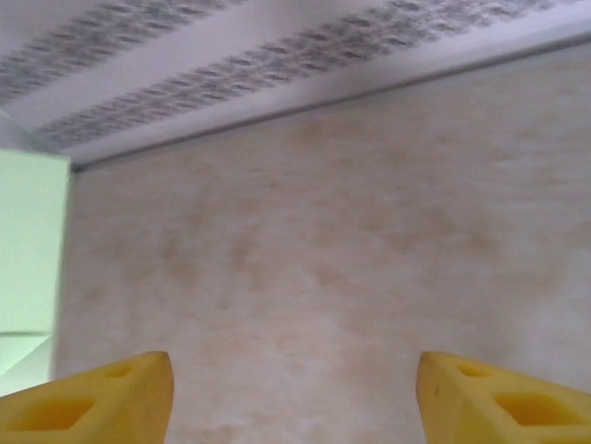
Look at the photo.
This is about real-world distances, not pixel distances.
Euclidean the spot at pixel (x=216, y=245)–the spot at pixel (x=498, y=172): 352 mm
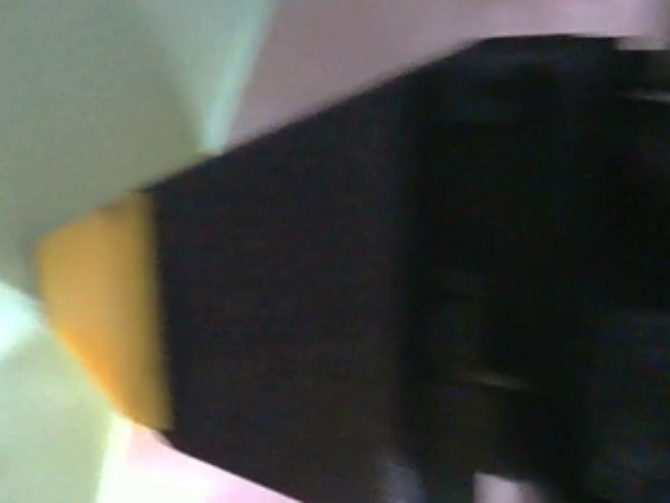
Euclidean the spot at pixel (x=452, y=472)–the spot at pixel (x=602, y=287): 38 mm
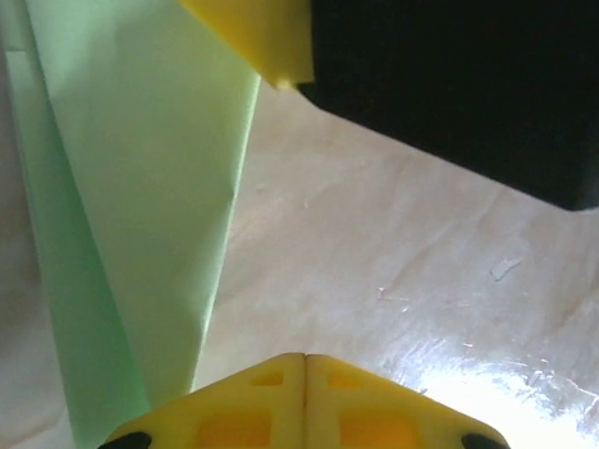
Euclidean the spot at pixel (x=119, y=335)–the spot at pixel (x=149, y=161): 33 mm
